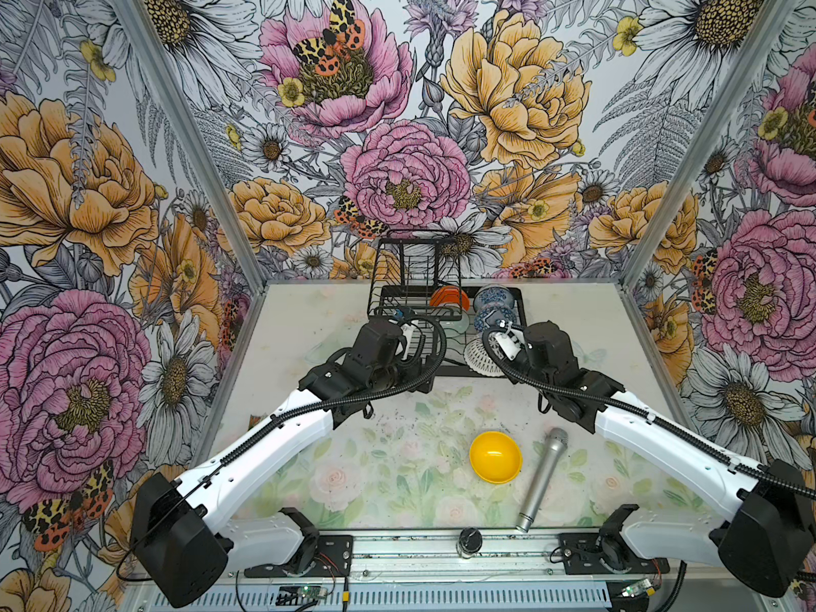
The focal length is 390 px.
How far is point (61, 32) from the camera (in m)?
0.60
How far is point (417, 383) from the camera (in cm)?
69.4
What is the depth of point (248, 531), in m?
0.53
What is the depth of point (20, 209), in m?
0.54
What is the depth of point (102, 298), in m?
0.67
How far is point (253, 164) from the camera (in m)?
0.97
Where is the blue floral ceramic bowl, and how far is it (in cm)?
(492, 294), 113.2 cm
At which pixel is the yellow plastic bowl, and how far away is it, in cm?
(494, 457), 85.6 cm
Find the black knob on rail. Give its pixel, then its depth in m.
(470, 539), 0.685 m
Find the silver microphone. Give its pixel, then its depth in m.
(557, 440), 0.865 m
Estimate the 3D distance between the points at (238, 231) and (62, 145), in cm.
51.1
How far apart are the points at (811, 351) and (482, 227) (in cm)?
75.2
